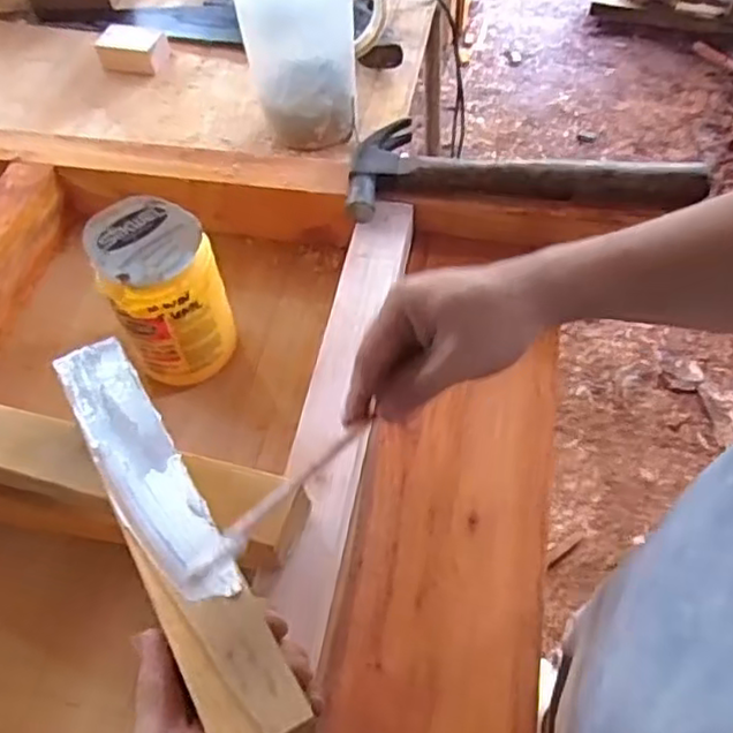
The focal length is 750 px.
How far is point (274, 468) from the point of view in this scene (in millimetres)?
646

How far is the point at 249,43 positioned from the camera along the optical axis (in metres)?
0.783

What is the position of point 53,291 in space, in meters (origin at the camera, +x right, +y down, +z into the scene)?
(-0.333, -0.081, 0.801)

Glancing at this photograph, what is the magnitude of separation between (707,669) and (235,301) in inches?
22.73

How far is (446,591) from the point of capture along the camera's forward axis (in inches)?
21.96

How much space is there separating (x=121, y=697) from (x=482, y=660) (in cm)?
26.3

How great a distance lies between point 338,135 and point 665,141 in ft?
4.939

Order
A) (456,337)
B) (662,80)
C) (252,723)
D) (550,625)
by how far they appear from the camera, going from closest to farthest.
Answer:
(252,723) → (456,337) → (550,625) → (662,80)

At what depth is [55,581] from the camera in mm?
602

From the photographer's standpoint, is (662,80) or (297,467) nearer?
(297,467)

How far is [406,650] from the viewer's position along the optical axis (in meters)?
0.535

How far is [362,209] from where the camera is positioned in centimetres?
69.3

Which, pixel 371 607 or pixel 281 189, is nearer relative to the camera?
pixel 371 607

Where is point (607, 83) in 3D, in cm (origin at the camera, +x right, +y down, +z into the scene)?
(72.1, -84.5, 220.8)

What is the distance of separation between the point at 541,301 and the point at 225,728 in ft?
0.940

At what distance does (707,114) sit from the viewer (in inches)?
81.88

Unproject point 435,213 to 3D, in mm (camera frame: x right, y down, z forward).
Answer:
(67, -148, 724)

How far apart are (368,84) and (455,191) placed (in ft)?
0.998

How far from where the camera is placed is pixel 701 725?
10.60 inches

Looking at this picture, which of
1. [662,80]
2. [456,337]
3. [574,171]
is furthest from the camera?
[662,80]

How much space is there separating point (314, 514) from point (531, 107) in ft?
6.269

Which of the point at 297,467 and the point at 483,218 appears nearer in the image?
the point at 297,467

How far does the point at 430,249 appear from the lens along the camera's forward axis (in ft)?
2.416
